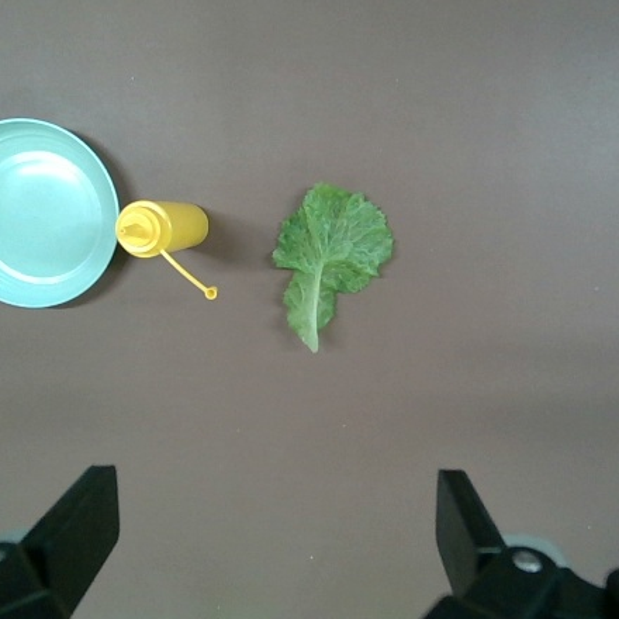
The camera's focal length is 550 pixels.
[request] What's the move from fingertips to the leaf at pixel [335, 245], per gripper axis (inches)?
[reply] 1.3 inches right, 2.0 inches up and 16.5 inches forward to get there.
[request] What's the move from fingertips to the yellow squeeze bottle, per gripper axis (inches)?
[reply] 4.8 inches left, 2.8 inches up and 11.4 inches forward to get there.
